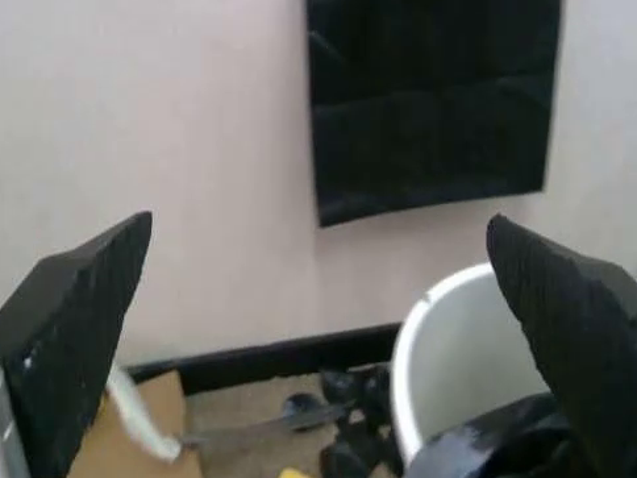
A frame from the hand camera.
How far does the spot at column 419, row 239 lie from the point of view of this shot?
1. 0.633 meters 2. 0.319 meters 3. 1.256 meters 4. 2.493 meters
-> 1. 0.633 meters
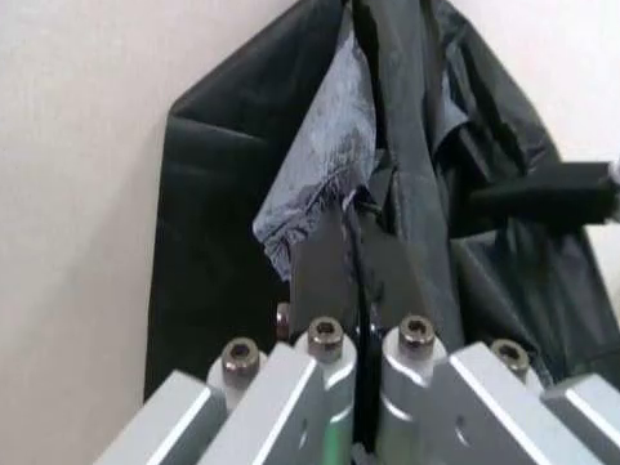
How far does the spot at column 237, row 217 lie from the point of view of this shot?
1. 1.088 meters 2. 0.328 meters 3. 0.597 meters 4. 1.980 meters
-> 2. 0.328 meters
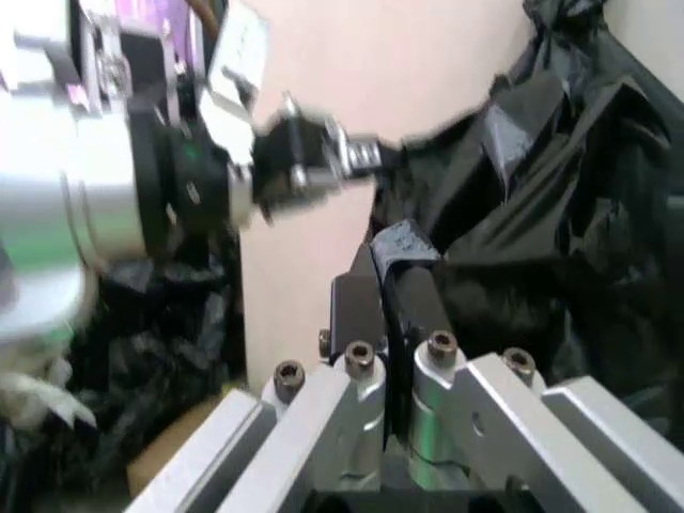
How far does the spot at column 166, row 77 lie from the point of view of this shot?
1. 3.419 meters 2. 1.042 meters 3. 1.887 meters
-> 2. 1.042 meters
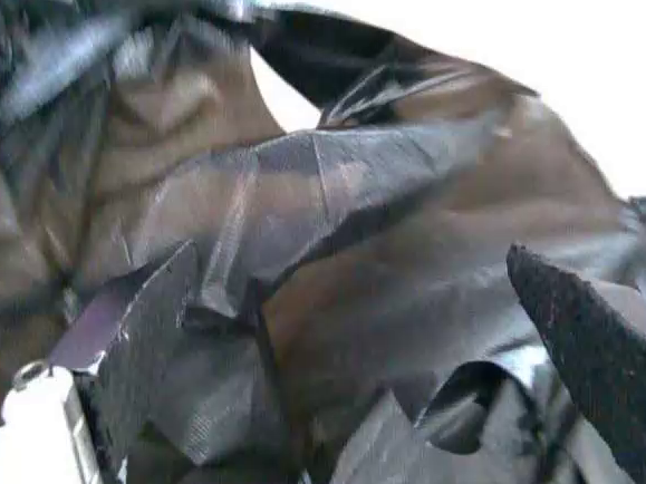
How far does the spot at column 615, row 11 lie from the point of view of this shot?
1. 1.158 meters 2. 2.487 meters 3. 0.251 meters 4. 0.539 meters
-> 3. 0.251 meters
